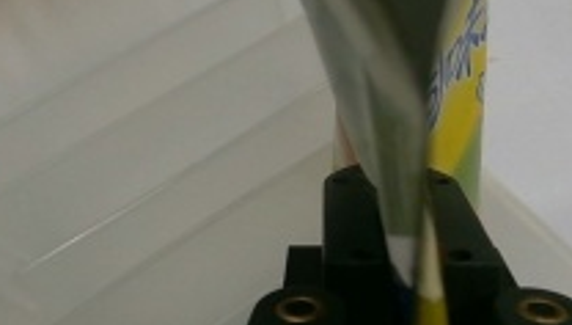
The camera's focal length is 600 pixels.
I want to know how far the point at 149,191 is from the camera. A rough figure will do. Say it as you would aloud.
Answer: Ten inches.
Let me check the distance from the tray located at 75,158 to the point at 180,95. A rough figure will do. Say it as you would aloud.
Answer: Two inches.
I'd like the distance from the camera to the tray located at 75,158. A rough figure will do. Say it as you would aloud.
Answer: Ten inches.
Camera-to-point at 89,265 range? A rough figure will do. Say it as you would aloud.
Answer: Nine inches.
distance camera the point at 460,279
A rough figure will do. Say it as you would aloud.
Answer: Three inches.
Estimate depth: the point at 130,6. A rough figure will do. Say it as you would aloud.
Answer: Nine inches.
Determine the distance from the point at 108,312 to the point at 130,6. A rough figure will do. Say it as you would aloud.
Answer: Five inches.
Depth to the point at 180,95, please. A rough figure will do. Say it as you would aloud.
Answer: Eleven inches.
